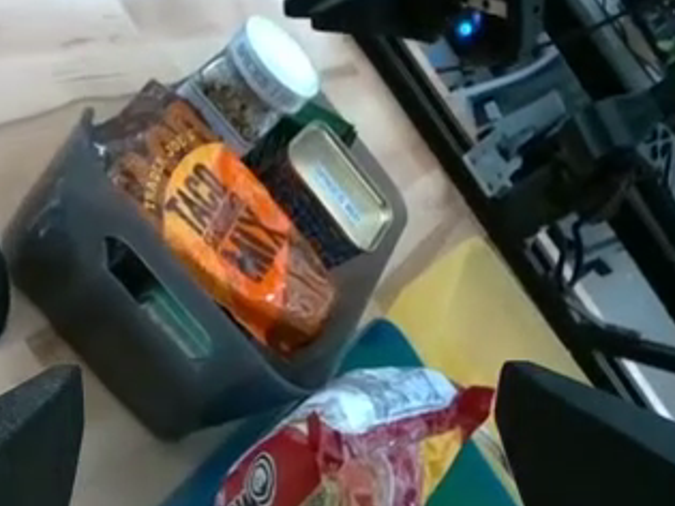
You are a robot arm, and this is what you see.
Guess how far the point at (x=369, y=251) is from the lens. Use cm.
34.8cm.
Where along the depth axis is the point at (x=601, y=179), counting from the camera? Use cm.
70.0cm.
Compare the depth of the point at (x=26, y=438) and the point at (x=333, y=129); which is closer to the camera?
The point at (x=26, y=438).
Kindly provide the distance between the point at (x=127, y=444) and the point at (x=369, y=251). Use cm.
14.7cm.
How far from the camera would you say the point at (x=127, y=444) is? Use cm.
27.8cm.
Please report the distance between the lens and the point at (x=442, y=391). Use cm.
26.3cm.
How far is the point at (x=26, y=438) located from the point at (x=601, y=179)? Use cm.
68.8cm.
